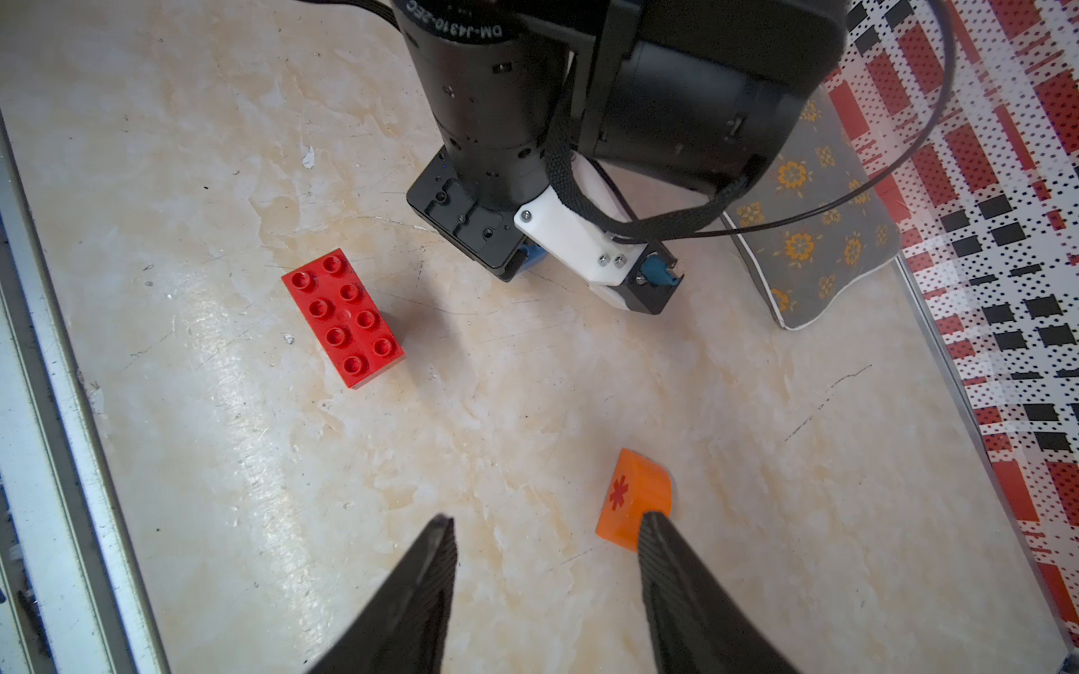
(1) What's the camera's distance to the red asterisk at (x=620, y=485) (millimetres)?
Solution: about 290mm
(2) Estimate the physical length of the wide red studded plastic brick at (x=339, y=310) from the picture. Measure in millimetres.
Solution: about 66mm
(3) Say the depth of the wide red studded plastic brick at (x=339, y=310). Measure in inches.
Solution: about 7.8in
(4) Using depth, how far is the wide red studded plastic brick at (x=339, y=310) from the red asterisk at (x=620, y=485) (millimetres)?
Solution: about 225mm
